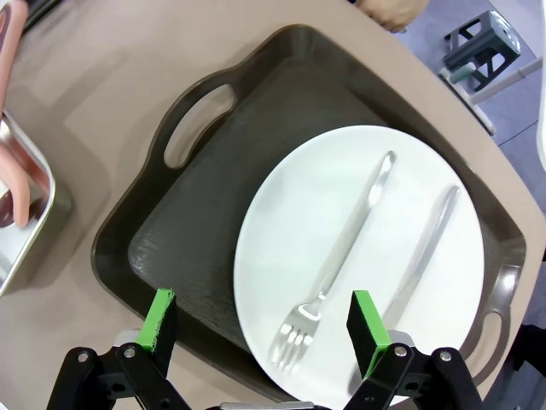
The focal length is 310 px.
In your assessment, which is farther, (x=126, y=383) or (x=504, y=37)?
(x=504, y=37)

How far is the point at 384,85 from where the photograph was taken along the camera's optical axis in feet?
0.900

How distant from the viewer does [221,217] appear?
0.803 feet

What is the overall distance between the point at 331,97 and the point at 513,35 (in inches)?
64.09

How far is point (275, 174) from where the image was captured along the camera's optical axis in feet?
0.772

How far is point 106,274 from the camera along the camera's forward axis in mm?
201

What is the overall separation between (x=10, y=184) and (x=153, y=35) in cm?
19.0

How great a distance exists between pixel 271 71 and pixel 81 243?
0.749 feet

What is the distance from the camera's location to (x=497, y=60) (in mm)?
1343

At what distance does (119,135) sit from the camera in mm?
237

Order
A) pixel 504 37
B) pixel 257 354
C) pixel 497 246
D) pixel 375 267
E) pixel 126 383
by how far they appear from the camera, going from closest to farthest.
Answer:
pixel 126 383, pixel 257 354, pixel 375 267, pixel 497 246, pixel 504 37

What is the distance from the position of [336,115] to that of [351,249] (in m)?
0.124

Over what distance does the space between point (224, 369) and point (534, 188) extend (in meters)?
2.102

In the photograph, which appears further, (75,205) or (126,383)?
(75,205)

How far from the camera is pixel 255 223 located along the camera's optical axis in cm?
22.9

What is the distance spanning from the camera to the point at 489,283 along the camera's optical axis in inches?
11.61

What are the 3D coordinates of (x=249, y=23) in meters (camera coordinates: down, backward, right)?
(-0.190, -0.273, -0.025)

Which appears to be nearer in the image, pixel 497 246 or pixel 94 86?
pixel 94 86

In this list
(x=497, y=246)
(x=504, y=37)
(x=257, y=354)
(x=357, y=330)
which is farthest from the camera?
(x=504, y=37)

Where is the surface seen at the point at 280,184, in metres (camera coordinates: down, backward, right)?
(-0.021, -0.236, 0.005)

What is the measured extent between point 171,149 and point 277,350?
18.4 cm

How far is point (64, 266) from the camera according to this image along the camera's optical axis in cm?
21.5

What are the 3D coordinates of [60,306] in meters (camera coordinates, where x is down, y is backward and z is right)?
(0.081, -0.210, -0.182)
